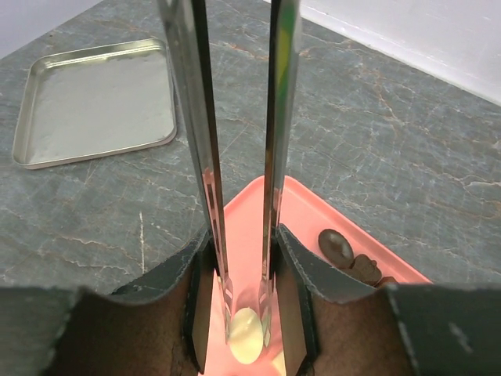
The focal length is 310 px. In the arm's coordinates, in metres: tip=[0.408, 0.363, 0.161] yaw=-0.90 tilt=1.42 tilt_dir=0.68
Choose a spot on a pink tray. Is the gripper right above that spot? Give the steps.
Pink tray: pixel (307, 215)
Going straight down, the gripper lands at: (249, 295)
Gap right in the image ≈ 0.058 m
Gap up in the image ≈ 0.074 m
Image right, in the arm's axes = (cos(yaw), sin(yaw)) = (cos(-0.90), sin(-0.90)) = (0.622, -0.783)
Image up, in the arm's axes = (-sin(yaw), cos(yaw)) = (0.783, 0.622)
Move = gap right × image right + gap up × image up = 0.058 × (0.622, -0.783) + 0.074 × (0.783, 0.622) = (0.094, 0.001) m
Target = tip + move = (0.408, 0.363) + (0.094, 0.001) = (0.502, 0.364) m
Distance to move = √(0.094² + 0.001²) = 0.094 m
Lined up (within 0.02 m)? 0.094 ≥ 0.02, so no
